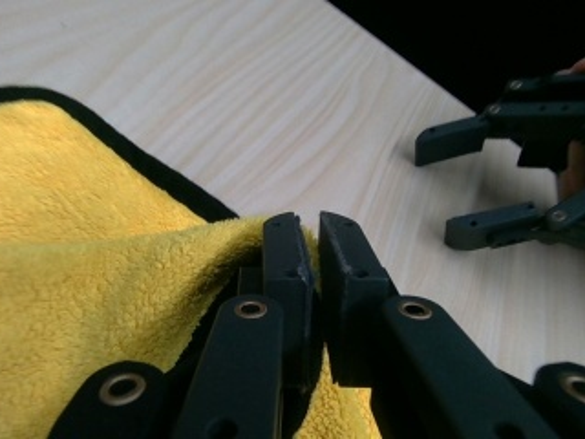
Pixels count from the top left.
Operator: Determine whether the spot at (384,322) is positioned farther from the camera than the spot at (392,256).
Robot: No
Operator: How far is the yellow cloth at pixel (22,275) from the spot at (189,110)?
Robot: 11.8 cm
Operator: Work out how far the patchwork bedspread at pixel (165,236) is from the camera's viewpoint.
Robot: I can't tell, because I don't see any patchwork bedspread.
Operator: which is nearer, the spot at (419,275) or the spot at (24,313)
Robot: The spot at (24,313)
